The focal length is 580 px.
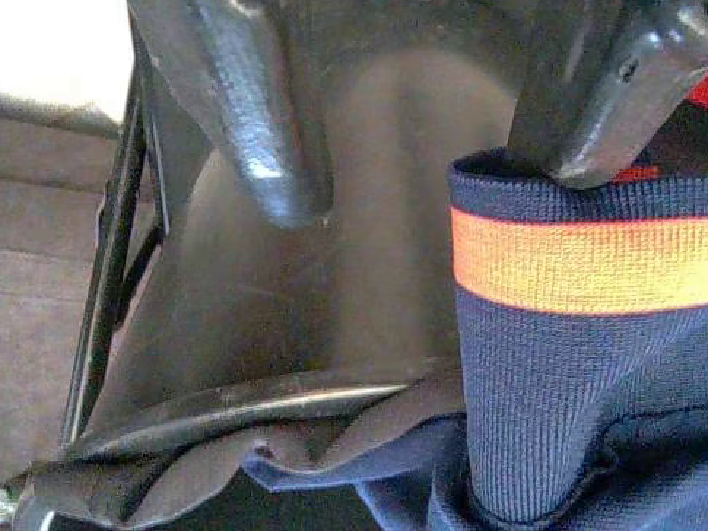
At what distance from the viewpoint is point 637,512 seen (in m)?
0.098

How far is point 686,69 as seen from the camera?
5.8cm

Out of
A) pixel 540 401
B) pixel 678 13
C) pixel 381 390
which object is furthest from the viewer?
pixel 381 390

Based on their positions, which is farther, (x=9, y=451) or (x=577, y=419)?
(x=9, y=451)

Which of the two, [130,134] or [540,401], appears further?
[130,134]

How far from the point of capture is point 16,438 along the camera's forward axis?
68.0 centimetres

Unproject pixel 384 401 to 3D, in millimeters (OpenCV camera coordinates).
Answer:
(7, 30, 130)

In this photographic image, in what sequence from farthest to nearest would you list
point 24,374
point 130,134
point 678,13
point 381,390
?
point 24,374 > point 130,134 > point 381,390 > point 678,13

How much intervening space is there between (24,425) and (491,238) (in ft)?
2.353

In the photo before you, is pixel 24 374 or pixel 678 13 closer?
pixel 678 13

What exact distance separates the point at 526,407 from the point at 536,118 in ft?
0.142

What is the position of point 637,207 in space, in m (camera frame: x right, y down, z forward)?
(0.034, -0.007, 0.068)

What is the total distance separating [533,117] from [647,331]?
0.110 ft

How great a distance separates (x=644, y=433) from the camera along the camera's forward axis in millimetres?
100

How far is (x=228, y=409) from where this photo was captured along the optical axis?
0.139 m

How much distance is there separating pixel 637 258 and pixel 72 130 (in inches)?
36.87

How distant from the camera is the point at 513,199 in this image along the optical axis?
0.240 ft

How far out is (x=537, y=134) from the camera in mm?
76

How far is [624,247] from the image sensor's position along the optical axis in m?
0.070

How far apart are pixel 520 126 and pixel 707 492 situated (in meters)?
0.074

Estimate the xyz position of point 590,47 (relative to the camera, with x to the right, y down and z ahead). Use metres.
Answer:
(0.026, -0.024, 0.062)

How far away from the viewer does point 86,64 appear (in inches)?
31.32

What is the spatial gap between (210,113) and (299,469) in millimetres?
87
